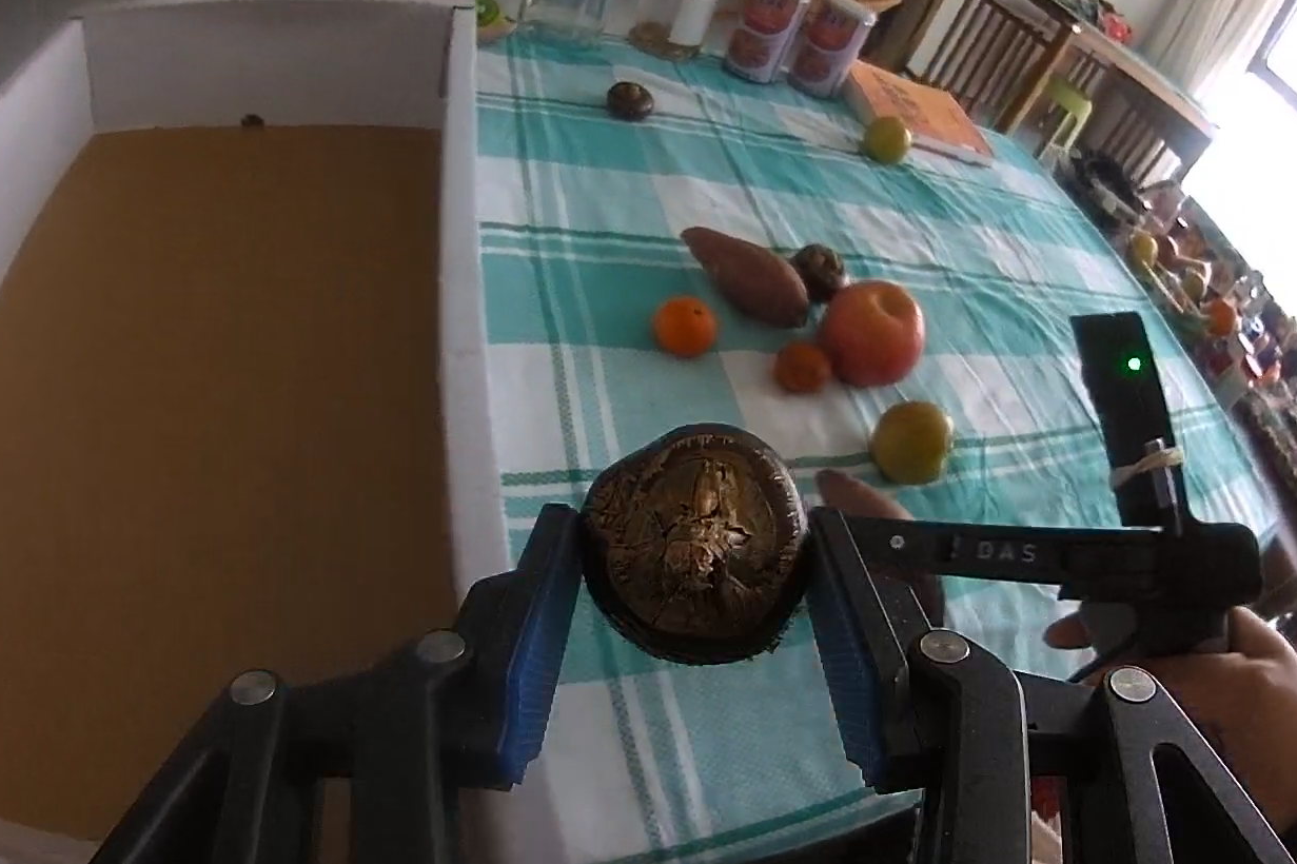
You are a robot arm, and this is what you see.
The real width of the dark brown wrinkled fruit @ (695, 554) is roughly 3.8 cm.
In this image, the depth of the small green fruit @ (887, 140) is roughly 62.1 cm.
Measured in 3D, the distance from the small green fruit @ (887, 140) to the dark brown wrinkled fruit @ (695, 554) is 61.5 cm.
Relative to the camera, the dark brown wrinkled fruit @ (695, 554) sits at a depth of 9.9 cm.
